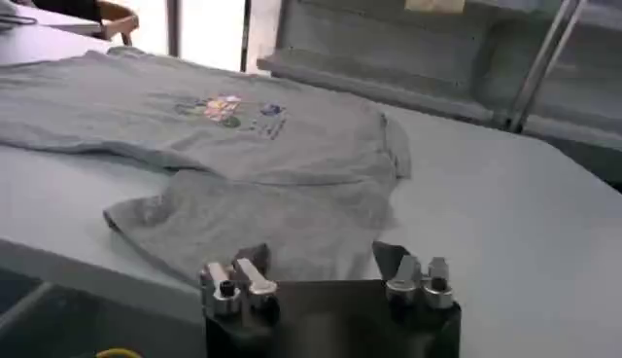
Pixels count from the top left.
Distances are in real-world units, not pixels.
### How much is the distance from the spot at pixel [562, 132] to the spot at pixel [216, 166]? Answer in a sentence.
The estimated distance from the spot at pixel [216, 166] to the spot at pixel [562, 132] is 133.4cm.

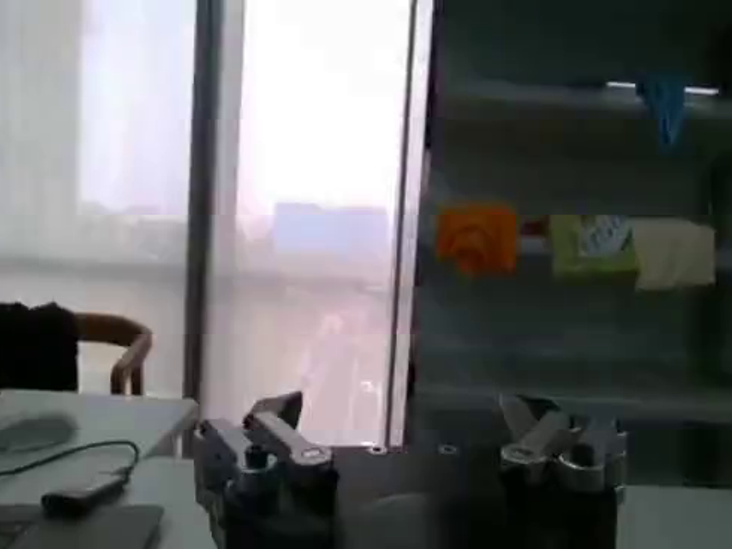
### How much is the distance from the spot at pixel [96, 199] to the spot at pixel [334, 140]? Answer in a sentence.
The estimated distance from the spot at pixel [334, 140] to the spot at pixel [96, 199] is 86.8cm.

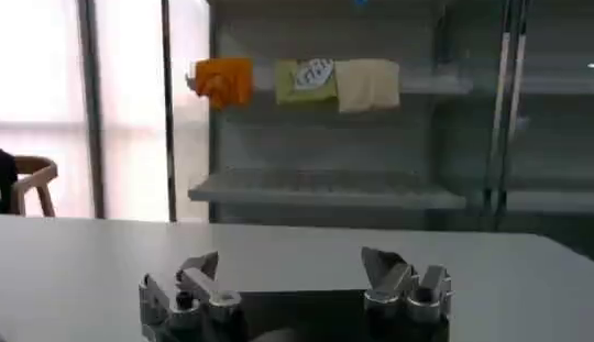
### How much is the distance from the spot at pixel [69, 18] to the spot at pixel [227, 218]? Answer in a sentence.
The estimated distance from the spot at pixel [227, 218] to the spot at pixel [69, 18] is 128.6cm.

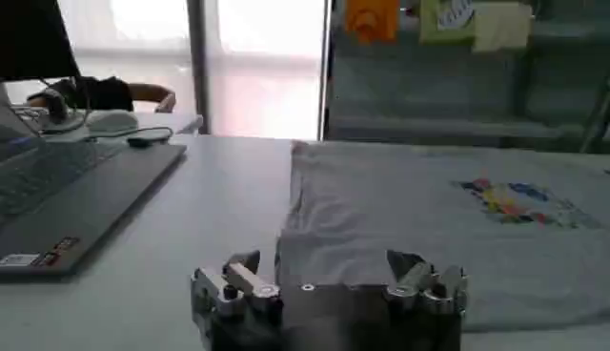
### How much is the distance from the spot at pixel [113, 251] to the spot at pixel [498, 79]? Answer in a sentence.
The estimated distance from the spot at pixel [498, 79] to the spot at pixel [113, 251] is 171.3cm.

